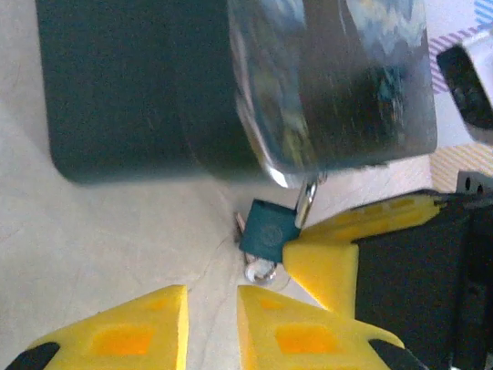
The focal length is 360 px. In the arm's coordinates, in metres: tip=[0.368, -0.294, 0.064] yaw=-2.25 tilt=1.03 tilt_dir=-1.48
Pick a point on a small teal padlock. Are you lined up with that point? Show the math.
Small teal padlock: at (267, 226)
Going straight down, the gripper lands at: (115, 289)
Error right in the picture ≈ 0.066 m
Error up in the picture ≈ 0.021 m
Picture right, in the arm's axes = (cos(yaw), sin(yaw)) = (cos(-2.25), sin(-2.25)) = (-0.628, -0.778)
Picture up, in the arm's axes = (-sin(yaw), cos(yaw)) = (0.778, -0.628)
Move = error right × picture right + error up × picture up = 0.066 × (-0.628, -0.778) + 0.021 × (0.778, -0.628) = (-0.025, -0.065) m
Goal = tip + move = (0.368, -0.294) + (-0.025, -0.065) = (0.343, -0.359) m
Length of the move = √((-0.025)² + (-0.065)²) = 0.070 m
Lined up (within 0.02 m)? 0.070 ≥ 0.02, so no
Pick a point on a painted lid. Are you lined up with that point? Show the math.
Painted lid: at (324, 58)
Going straight down, the gripper lands at: (115, 289)
Error right in the picture ≈ 0.002 m
Error up in the picture ≈ 0.058 m
Picture right, in the arm's axes = (cos(yaw), sin(yaw)) = (cos(-2.25), sin(-2.25)) = (-0.628, -0.778)
Picture up, in the arm's axes = (-sin(yaw), cos(yaw)) = (0.778, -0.628)
Move = error right × picture right + error up × picture up = 0.002 × (-0.628, -0.778) + 0.058 × (0.778, -0.628) = (0.044, -0.038) m
Goal = tip + move = (0.368, -0.294) + (0.044, -0.038) = (0.412, -0.332) m
Length of the move = √(0.044² + (-0.038)²) = 0.058 m
Lined up (within 0.02 m)? 0.058 ≥ 0.02, so no
